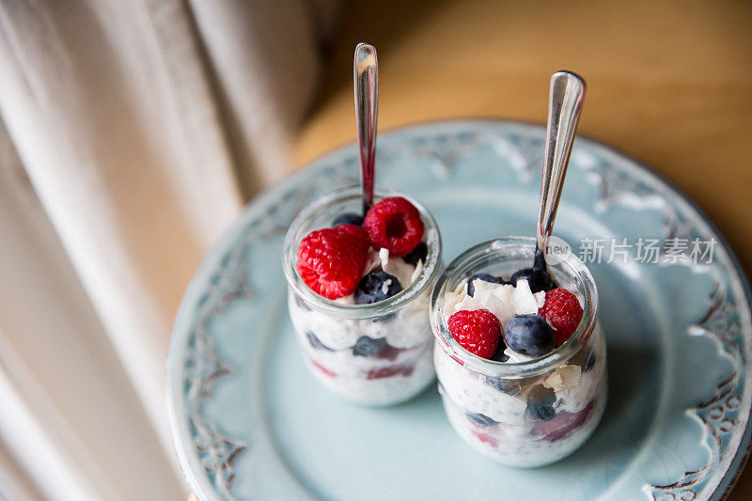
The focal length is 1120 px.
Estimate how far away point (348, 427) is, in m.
0.51
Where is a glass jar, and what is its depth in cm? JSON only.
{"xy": [528, 387], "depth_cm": 43.8}
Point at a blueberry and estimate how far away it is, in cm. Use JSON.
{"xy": [529, 335], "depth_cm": 42.7}
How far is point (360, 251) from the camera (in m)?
0.47
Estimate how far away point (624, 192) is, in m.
0.57
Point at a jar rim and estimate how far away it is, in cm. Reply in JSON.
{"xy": [524, 366], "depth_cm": 42.9}
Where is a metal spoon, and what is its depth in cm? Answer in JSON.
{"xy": [555, 169], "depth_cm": 43.8}
